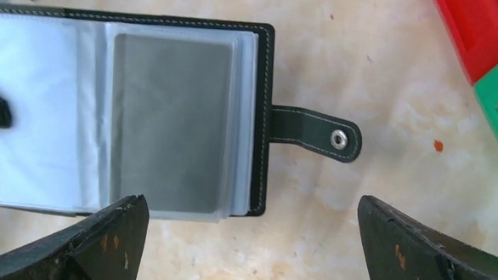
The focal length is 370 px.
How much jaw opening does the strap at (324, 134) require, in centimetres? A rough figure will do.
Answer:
around 2 cm
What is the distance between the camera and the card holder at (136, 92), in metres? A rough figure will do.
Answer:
around 0.18 m
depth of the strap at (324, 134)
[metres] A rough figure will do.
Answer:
around 0.18 m
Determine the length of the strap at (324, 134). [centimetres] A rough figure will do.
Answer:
around 5 cm
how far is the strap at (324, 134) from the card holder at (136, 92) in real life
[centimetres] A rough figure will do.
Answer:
around 9 cm
